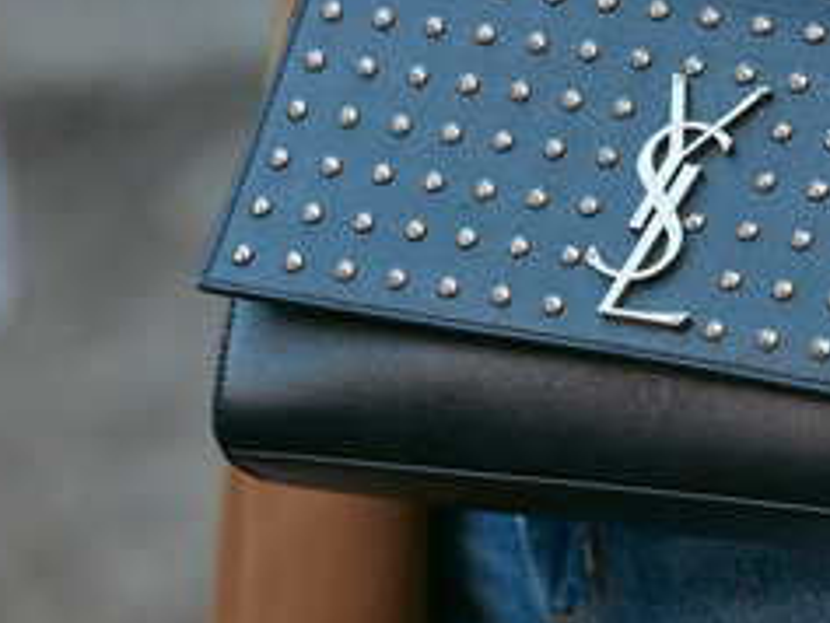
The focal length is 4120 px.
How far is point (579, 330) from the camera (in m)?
1.085
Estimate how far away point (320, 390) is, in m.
1.117
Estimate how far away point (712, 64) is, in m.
1.106
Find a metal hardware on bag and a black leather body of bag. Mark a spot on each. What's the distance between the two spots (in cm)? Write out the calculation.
Metal hardware on bag: pixel (667, 201), depth ≈ 109.3 cm
Black leather body of bag: pixel (723, 232), depth ≈ 108.9 cm
Offset across the image ≈ 1.7 cm
Depth offset = 109.3 - 108.9 = 0.4 cm
Straight-line distance = √(offset across the image² + depth offset²) = √(1.7² + 0.4²) = 1.7 cm
